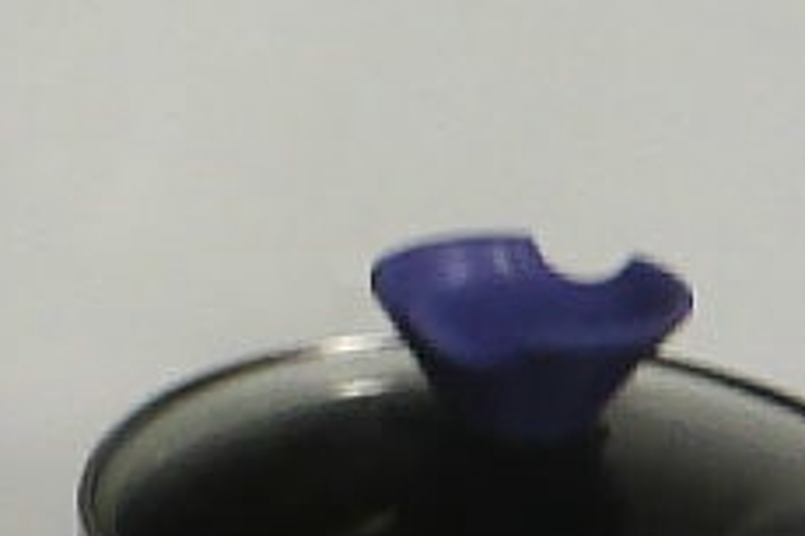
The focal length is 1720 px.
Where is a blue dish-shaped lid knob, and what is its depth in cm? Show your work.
Location: (519, 345)
Opposite edges: (404, 339), (663, 339)
Span in pixels = 663 − 404 = 259 px
Physical span ≈ 4.7 cm
Distance = focal length × physical span / span in pixels = 1720 × 4.7 / 259 = 31.2 cm
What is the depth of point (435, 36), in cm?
59.7
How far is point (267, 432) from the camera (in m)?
0.369
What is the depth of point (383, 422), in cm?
36.6
